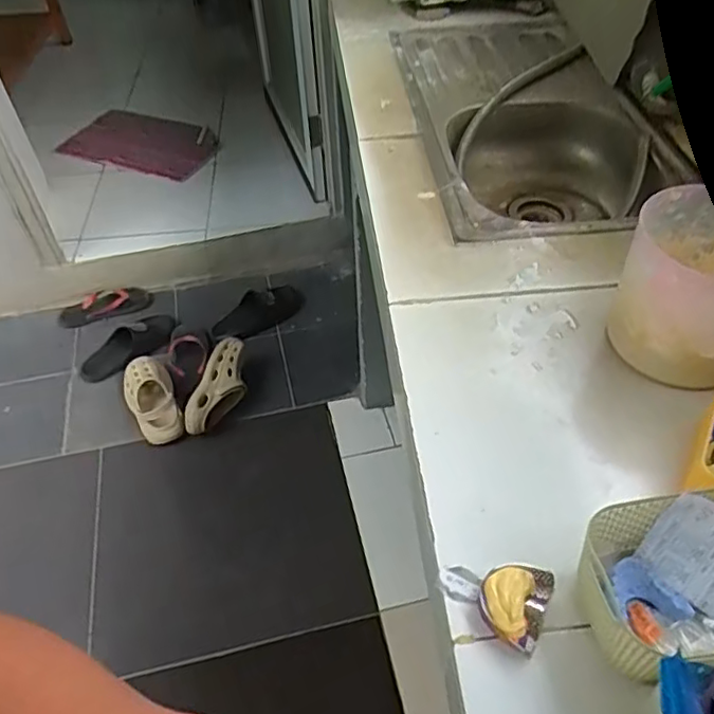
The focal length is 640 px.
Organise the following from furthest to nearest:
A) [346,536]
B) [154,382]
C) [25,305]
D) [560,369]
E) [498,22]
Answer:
[25,305]
[154,382]
[346,536]
[498,22]
[560,369]

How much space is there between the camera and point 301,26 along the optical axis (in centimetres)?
186.2

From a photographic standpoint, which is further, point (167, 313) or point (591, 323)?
point (167, 313)

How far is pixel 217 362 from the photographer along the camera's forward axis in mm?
1730

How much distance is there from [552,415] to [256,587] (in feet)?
3.696

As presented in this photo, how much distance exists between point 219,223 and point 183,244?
0.448 feet

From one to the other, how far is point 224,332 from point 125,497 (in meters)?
0.584

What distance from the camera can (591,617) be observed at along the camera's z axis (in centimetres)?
49.9

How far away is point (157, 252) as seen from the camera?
210.9 centimetres

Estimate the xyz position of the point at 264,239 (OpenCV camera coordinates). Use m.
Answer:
(-0.308, -0.393, 2.168)

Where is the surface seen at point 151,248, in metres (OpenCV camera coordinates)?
(-0.669, -0.355, 2.122)

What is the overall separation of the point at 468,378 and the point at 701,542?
0.907 ft

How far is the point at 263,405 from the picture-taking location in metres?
1.790

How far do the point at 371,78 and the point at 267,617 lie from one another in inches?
47.47

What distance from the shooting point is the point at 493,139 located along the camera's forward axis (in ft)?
3.781

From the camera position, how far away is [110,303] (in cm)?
208.5

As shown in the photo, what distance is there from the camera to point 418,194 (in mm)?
955

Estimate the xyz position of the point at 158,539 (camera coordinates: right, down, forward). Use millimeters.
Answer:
(-498, 459, 1628)

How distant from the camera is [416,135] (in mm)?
1075

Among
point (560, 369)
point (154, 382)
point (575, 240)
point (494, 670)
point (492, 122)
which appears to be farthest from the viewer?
point (154, 382)

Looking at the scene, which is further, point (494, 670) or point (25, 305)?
point (25, 305)

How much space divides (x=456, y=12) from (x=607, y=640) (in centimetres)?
135.5

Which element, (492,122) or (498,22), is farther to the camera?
(498,22)
